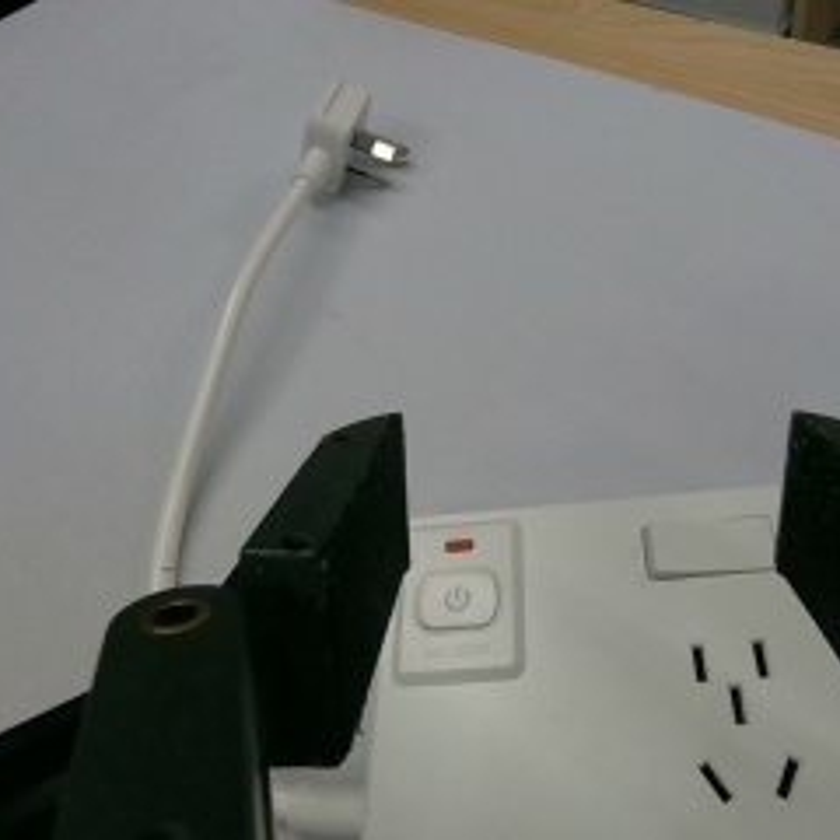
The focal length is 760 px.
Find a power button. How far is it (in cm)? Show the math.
Pixel: (456, 596)
Edge pixels: (421, 600), (495, 600)
Size in pixels = 495 - 421 = 74 px
True size ~ 1.7 cm
Distance from the camera = focal length * true size / size in pixels = 760 * 1.7 / 74 = 17.5 cm
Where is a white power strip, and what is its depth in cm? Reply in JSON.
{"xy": [673, 726], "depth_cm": 15.4}
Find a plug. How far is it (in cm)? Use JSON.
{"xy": [344, 152], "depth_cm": 29.4}
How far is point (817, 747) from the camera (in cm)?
14.8
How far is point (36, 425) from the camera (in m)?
0.257
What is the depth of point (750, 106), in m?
0.351
